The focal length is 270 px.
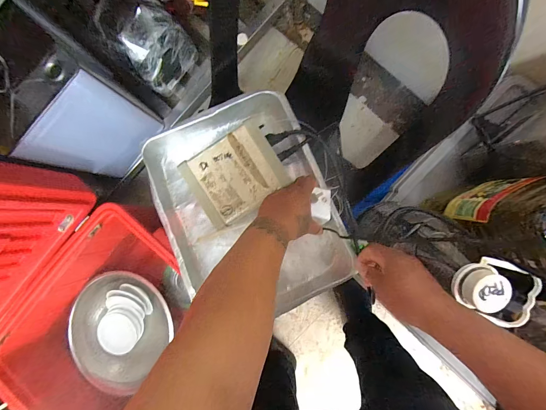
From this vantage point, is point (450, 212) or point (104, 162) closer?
point (450, 212)

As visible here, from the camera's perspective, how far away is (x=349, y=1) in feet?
1.529

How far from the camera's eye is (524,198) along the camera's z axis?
0.382 metres

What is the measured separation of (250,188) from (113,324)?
0.771 metres

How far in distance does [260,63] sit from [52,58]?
66.0 centimetres

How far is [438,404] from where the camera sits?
1.733 ft

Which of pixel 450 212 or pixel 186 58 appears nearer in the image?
pixel 450 212

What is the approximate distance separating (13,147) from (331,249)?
663 mm

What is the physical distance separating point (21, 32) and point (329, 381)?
124.6 centimetres

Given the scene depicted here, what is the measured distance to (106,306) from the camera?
882 millimetres

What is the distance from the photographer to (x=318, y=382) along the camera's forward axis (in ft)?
3.033

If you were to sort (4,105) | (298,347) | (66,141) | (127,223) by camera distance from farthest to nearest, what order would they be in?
(298,347), (127,223), (66,141), (4,105)

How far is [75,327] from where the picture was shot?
0.840 meters

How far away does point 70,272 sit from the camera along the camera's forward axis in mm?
751

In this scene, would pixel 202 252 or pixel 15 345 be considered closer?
pixel 202 252

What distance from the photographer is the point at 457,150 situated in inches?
23.78

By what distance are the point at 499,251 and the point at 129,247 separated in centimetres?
96.9

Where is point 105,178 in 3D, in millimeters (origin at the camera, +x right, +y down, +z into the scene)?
(-496, -77, 770)

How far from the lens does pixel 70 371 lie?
0.816 m

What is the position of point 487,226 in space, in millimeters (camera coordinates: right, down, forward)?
(319, 32, 421)

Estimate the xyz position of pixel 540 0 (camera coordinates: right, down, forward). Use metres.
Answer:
(0.437, -0.335, 0.463)

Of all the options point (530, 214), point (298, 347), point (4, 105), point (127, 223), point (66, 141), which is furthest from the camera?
point (298, 347)

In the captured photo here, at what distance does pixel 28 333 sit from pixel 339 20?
1088mm
